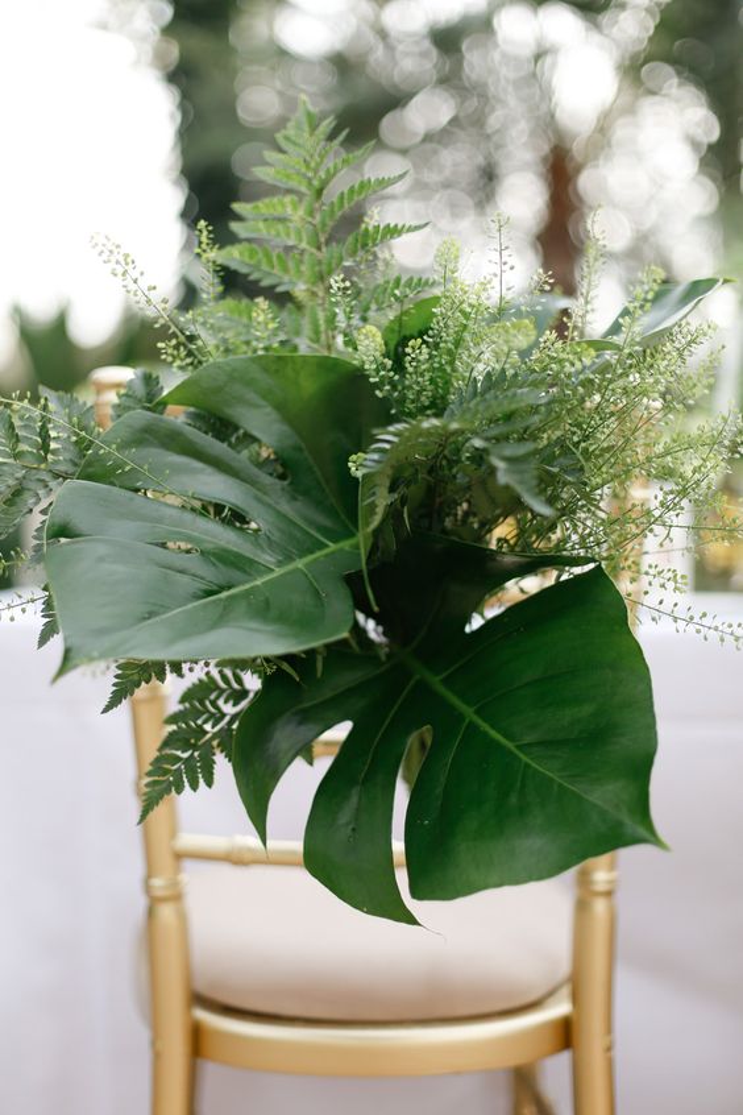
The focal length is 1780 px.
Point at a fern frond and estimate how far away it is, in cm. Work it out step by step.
Position in the image: (310, 223)
Endpoints: (304, 339), (310, 107)
Span in pixels = √((310 - 304)² + (339 - 107)²) = 232 px
Physical span ≈ 17.9 cm
Depth = focal length · physical span / span in pixels = 1780 · 17.9 / 232 = 137.3 cm
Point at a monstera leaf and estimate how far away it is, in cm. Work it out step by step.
Position in the image: (486, 747)
Endpoints: (249, 811), (648, 680)
Span in pixels = √((648 - 249)² + (811 - 680)²) = 420 px
Physical span ≈ 28.6 cm
Depth = focal length · physical span / span in pixels = 1780 · 28.6 / 420 = 121.2 cm
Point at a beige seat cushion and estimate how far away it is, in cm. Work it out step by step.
Position in the image: (372, 954)
Endpoints: (192, 941), (569, 957)
Span in pixels = √((569 - 192)² + (957 - 941)²) = 377 px
Physical span ≈ 35.4 cm
Depth = focal length · physical span / span in pixels = 1780 · 35.4 / 377 = 167.1 cm
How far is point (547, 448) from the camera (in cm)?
125.4
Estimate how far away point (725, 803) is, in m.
1.99
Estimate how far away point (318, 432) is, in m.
1.32
